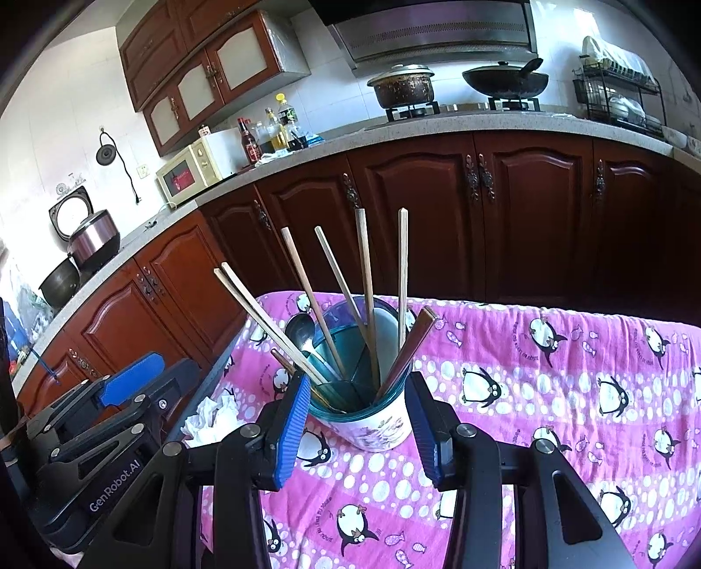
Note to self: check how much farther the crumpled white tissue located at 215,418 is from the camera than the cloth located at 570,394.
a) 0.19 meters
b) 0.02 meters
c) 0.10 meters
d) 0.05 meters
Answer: c)
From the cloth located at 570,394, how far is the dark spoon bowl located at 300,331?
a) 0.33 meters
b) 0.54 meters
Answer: a)
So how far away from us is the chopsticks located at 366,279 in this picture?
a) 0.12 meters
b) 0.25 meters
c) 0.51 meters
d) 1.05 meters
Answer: b)
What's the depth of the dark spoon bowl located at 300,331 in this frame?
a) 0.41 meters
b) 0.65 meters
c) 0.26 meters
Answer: c)
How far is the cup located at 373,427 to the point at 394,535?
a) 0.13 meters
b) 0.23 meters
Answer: a)
